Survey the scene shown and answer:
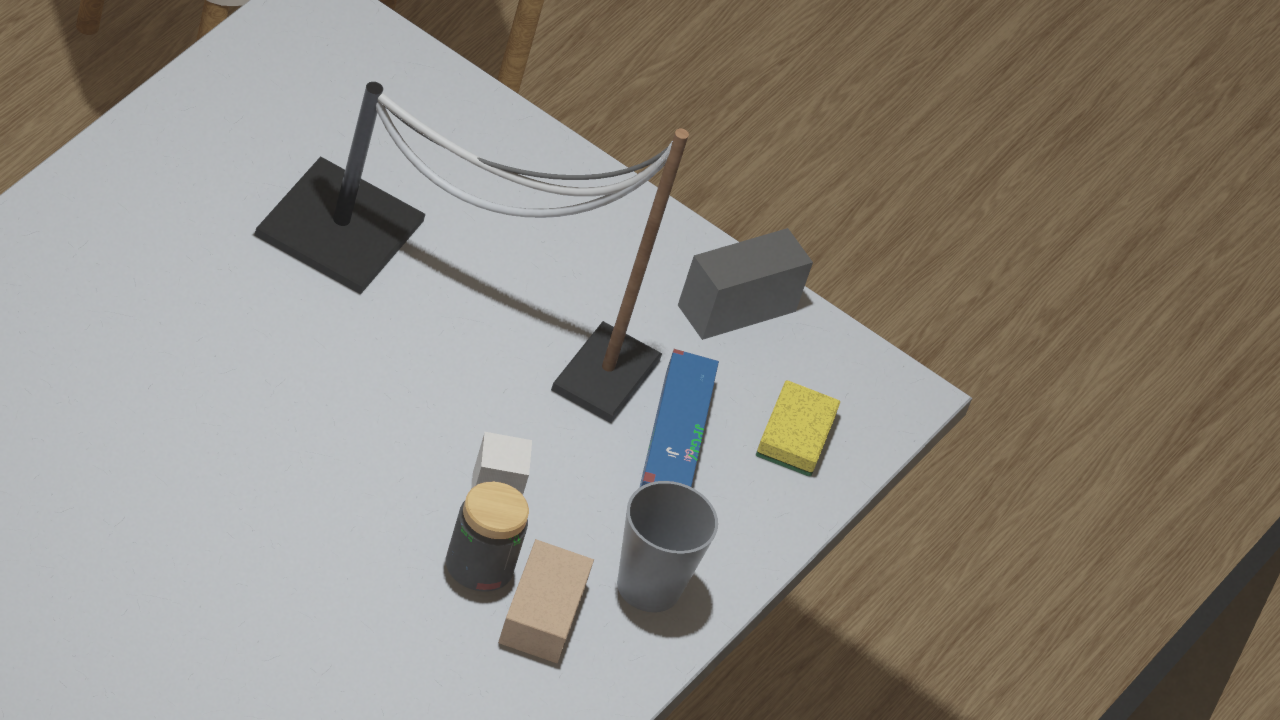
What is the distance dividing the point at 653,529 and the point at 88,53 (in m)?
1.558

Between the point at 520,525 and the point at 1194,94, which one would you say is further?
the point at 1194,94

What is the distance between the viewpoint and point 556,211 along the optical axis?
16.511 feet

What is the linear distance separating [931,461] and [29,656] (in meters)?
1.634

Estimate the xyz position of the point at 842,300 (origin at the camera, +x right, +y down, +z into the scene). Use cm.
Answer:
(24.5, -7.2, 625.4)

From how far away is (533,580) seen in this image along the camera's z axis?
192.87 inches

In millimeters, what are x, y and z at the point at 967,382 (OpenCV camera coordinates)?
(394, 27, 6208)

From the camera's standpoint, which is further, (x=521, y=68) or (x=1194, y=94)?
(x=1194, y=94)

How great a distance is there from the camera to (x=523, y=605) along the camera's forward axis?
487.6 cm

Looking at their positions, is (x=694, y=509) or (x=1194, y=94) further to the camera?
(x=1194, y=94)

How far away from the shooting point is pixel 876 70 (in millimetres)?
6537

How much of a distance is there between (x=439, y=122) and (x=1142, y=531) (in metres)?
1.201

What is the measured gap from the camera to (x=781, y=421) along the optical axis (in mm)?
5122

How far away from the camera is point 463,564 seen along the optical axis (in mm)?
4901

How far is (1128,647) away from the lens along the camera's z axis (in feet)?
19.622

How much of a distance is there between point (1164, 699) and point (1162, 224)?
1582mm

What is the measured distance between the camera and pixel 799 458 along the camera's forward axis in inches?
200.83
